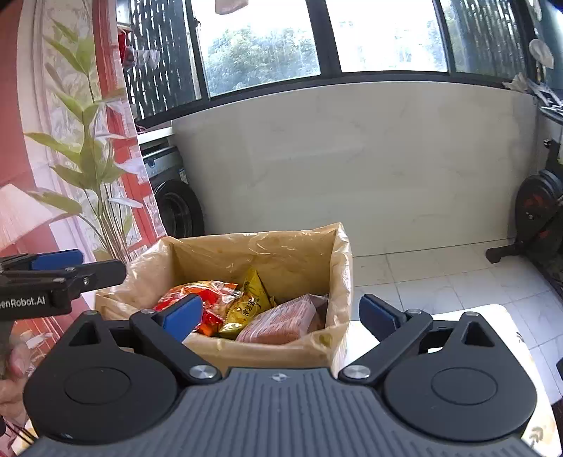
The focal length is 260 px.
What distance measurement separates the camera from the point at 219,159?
1375 millimetres

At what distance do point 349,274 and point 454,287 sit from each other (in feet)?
3.933

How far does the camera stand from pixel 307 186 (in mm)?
1371

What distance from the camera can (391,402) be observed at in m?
0.044

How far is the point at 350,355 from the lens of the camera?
39.3 cm

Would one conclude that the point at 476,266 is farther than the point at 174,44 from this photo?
No

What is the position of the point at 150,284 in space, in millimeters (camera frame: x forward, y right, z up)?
(357, -194, -78)

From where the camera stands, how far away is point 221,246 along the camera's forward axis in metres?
0.385

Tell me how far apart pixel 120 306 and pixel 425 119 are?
1.436 m

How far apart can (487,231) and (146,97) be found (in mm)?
2419

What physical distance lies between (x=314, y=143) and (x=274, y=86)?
0.412 meters

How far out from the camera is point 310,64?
4.013ft

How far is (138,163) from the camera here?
2.349 feet

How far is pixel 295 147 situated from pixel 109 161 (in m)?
0.920

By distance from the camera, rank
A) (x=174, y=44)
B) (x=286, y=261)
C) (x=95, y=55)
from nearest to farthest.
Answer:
(x=286, y=261) < (x=95, y=55) < (x=174, y=44)

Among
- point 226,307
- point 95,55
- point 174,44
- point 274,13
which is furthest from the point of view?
point 174,44

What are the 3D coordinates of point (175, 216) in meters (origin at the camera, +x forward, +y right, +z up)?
(1.307, -0.546, 0.088)

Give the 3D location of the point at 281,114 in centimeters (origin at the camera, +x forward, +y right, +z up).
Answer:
(123.0, 1.2, 59.7)

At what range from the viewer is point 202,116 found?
1288 mm

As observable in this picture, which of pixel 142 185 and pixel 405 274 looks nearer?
pixel 142 185

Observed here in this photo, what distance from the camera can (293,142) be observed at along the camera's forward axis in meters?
1.283

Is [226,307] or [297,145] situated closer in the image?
[226,307]

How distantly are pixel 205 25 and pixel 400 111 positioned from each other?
124.8 centimetres
